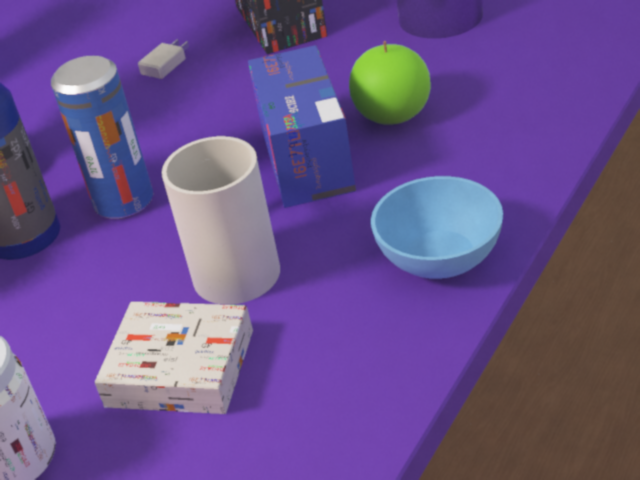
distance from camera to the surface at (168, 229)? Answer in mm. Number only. 927
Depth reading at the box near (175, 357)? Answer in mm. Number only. 771
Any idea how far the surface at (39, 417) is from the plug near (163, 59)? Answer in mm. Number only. 490
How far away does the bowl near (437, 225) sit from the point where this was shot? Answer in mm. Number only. 872
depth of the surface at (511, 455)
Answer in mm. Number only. 1868
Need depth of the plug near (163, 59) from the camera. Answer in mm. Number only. 1115
